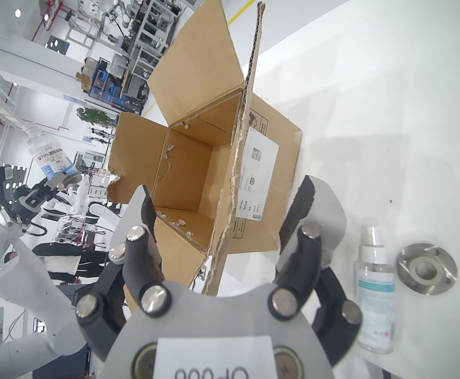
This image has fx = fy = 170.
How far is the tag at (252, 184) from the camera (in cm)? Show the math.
Physical size ≈ 12.6 cm
Edges: (244, 218), (264, 135)
Size in pixels = √((264 - 244)² + (218 - 135)²) = 85 px
Depth = focal length · physical size / size in pixels = 170 · 12.6 / 85 = 25.2 cm
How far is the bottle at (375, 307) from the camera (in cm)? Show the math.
Physical size ≈ 13.9 cm
Edges: (374, 226), (376, 352)
Size in pixels = √((376 - 374)² + (352 - 226)²) = 126 px
Depth = focal length · physical size / size in pixels = 170 · 13.9 / 126 = 18.8 cm
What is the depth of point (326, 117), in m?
0.29
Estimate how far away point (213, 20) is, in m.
0.22
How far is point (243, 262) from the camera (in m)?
0.38
